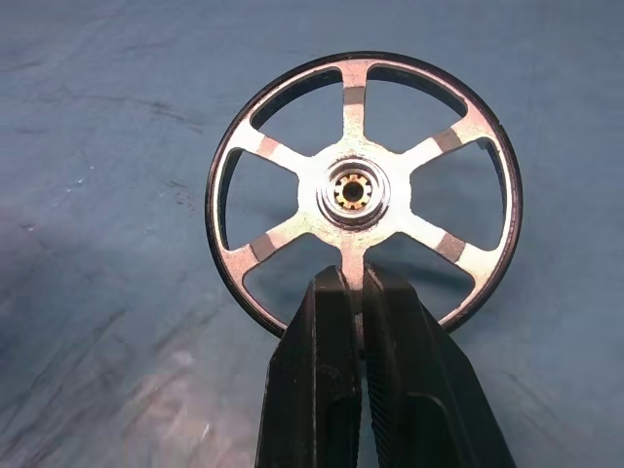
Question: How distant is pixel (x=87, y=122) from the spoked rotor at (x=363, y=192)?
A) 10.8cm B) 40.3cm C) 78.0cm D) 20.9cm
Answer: D

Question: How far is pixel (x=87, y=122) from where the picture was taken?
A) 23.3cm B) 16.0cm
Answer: A

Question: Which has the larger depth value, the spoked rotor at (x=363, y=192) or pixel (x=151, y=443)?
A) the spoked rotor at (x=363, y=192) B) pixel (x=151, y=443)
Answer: B

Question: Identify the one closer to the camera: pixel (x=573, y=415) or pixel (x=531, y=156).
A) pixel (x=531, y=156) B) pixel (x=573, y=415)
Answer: B

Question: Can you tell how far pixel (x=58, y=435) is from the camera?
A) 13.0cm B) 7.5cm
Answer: A

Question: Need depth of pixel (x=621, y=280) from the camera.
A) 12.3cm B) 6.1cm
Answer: A

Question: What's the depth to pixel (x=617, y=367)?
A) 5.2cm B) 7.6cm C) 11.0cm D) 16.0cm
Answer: C

